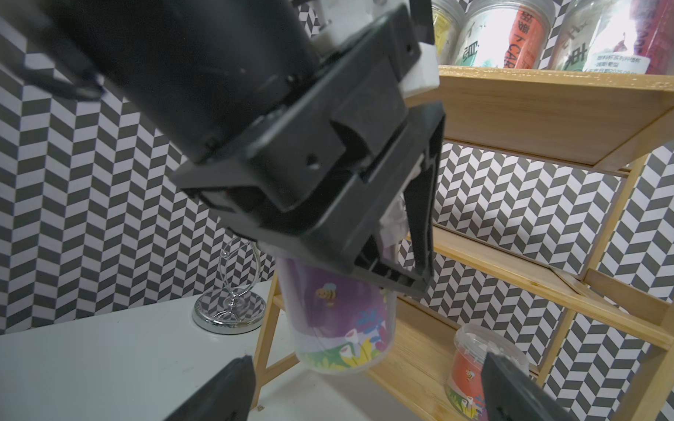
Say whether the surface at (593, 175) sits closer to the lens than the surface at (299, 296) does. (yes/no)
no

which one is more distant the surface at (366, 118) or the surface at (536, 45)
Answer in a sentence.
In this photo, of the surface at (366, 118) and the surface at (536, 45), the more distant one is the surface at (536, 45).

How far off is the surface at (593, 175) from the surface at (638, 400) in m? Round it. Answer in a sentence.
From the surface at (638, 400) to the surface at (593, 175) it is 0.48 meters.

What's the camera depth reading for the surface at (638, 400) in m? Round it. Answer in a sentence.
The distance from the camera to the surface at (638, 400) is 0.14 meters.

